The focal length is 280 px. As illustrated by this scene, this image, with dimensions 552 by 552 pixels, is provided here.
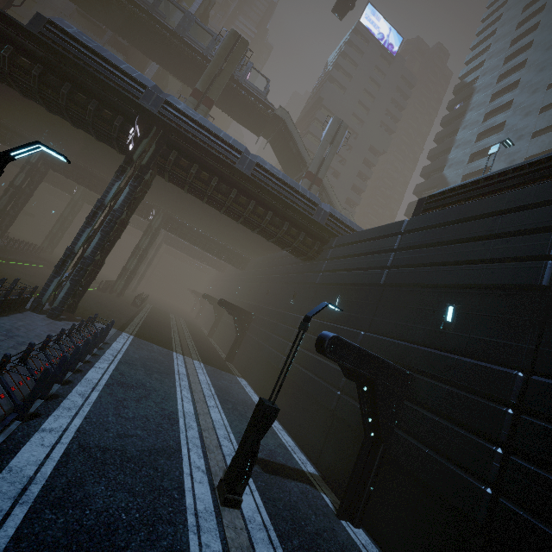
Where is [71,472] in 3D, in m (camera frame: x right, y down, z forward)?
(-4.14, 3.96, 5.57)

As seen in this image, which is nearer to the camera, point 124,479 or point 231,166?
point 124,479

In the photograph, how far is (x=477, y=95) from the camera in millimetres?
36000

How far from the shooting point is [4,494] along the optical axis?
4.54 meters

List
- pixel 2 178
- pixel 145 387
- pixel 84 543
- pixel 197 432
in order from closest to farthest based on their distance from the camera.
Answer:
pixel 84 543 < pixel 197 432 < pixel 145 387 < pixel 2 178

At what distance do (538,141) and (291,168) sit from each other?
24610 mm

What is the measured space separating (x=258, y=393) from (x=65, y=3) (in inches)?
2213

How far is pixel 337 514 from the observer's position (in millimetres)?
8453

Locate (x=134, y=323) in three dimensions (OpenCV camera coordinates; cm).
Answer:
(-1180, 391, 2295)

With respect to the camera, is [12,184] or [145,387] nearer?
[145,387]

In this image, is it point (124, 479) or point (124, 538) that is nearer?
point (124, 538)

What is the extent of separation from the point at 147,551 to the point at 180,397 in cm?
759

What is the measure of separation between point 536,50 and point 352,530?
48180 mm

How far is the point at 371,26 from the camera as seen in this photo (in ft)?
176

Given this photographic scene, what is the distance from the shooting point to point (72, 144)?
2614cm

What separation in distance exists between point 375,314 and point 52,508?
458 inches

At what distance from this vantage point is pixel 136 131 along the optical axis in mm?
16344

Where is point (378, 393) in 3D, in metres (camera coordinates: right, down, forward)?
(3.23, 3.72, 8.72)

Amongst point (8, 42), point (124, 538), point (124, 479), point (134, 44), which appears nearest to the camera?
point (124, 538)

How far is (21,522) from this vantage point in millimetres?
4254

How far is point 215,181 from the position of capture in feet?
55.4

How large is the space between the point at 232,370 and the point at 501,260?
19.3 m

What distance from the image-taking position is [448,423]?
7762 millimetres
